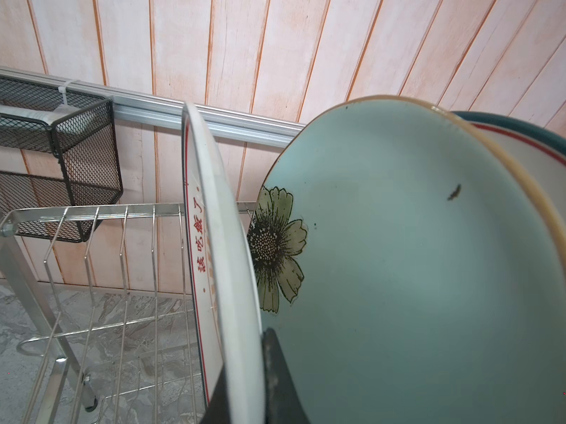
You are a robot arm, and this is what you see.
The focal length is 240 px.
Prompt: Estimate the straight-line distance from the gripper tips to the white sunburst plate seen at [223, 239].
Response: Approx. 51 mm

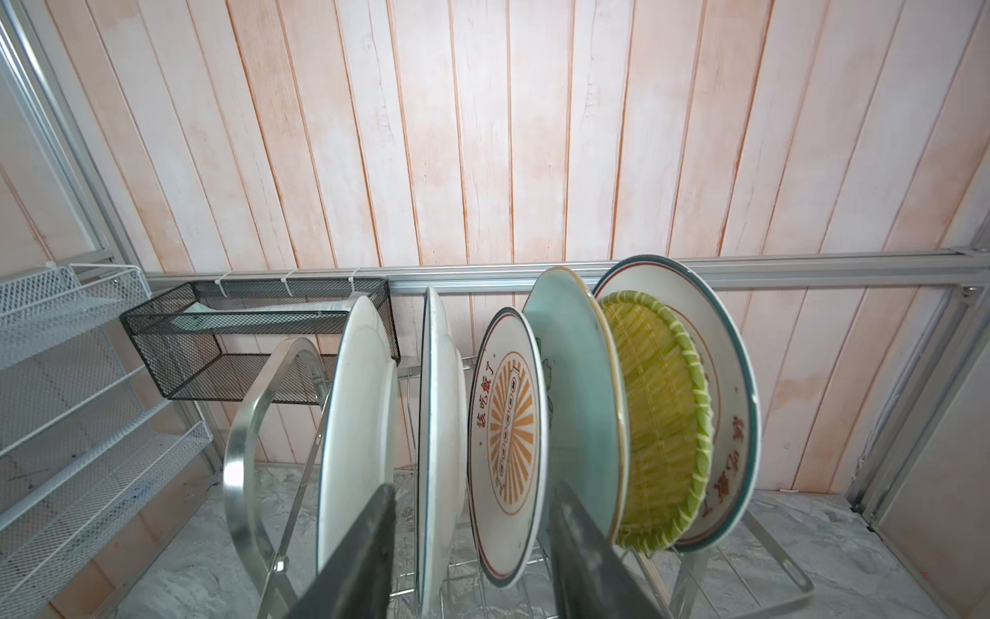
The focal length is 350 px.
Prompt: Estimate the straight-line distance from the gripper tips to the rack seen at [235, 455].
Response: Approx. 178 mm

